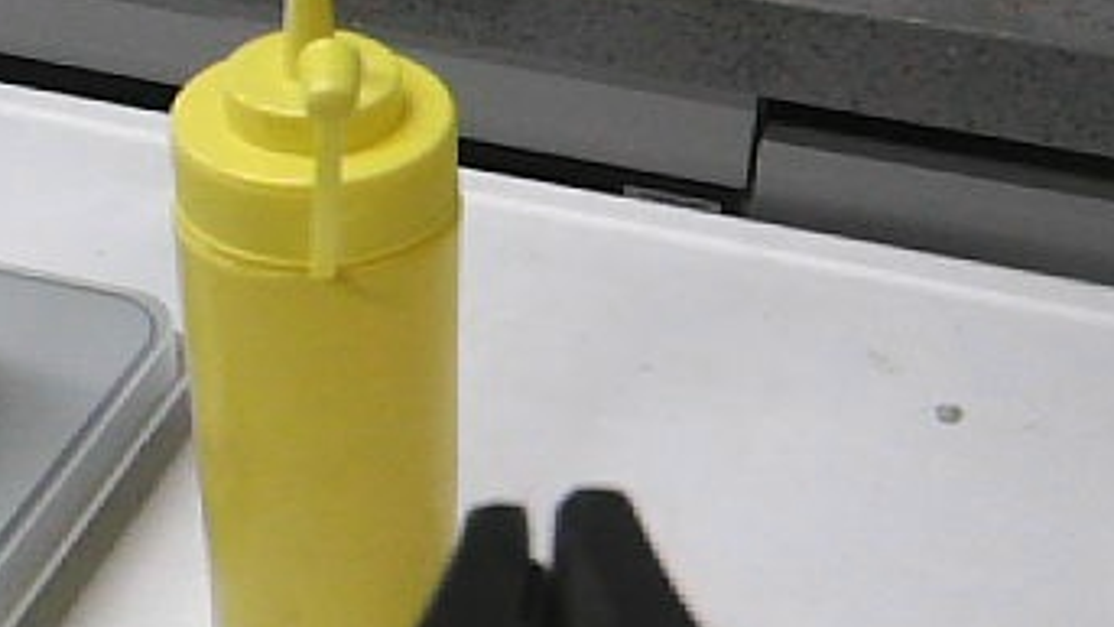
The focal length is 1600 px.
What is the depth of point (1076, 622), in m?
0.446
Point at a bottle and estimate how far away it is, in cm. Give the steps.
Pixel: (313, 141)
Edge pixels: (190, 338), (457, 327)
Size in the image = sqrt((457 - 190)**2 + (338 - 327)**2) = 267 px
Real size ~ 5.8 cm
Distance from the camera = focal length * real size / size in the image = 1600 * 5.8 / 267 = 34.8 cm
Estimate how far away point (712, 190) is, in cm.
62.1
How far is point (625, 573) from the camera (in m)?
0.100
